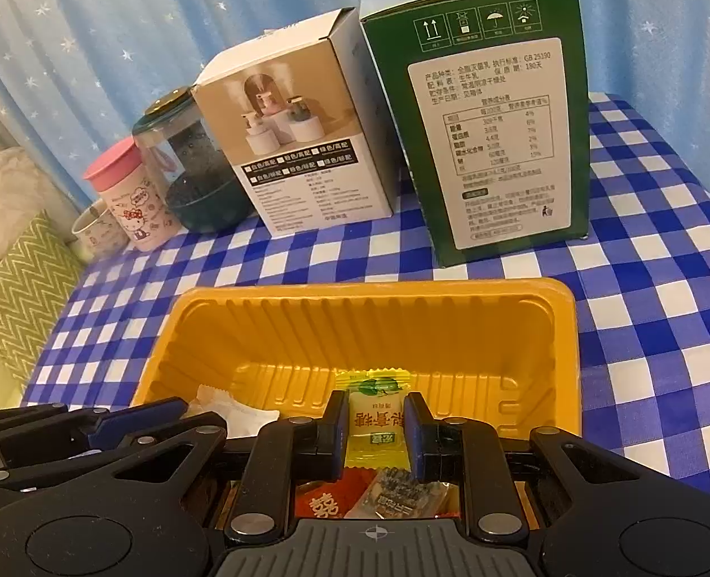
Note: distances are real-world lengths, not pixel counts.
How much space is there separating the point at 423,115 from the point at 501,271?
137 mm

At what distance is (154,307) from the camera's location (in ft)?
1.424

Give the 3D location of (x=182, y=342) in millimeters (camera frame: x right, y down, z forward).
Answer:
(-128, 39, 292)

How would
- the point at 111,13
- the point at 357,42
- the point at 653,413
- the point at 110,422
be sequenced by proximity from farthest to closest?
the point at 111,13, the point at 357,42, the point at 653,413, the point at 110,422

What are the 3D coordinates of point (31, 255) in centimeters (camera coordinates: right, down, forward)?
(-89.1, -9.9, 90.8)

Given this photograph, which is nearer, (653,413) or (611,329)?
(653,413)

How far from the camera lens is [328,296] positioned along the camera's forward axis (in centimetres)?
25.6

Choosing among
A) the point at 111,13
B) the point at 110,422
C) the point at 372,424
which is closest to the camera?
the point at 372,424

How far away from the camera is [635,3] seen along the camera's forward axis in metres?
0.355

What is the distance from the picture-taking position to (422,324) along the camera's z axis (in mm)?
245

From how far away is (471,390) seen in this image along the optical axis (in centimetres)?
25.5

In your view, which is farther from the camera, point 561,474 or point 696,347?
point 696,347

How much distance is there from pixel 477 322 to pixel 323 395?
0.399ft

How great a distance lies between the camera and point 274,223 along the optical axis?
1.406 ft

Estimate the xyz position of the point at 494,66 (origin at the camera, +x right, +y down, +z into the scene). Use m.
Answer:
(0.079, -0.129, 0.210)

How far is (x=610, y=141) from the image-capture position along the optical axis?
14.61 inches

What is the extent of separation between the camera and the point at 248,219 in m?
0.484

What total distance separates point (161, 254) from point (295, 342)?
0.309 metres

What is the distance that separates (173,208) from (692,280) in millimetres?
517

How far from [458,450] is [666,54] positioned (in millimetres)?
606

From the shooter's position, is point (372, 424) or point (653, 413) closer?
point (372, 424)

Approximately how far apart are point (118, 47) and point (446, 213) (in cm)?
75.8

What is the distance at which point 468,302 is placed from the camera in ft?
0.737
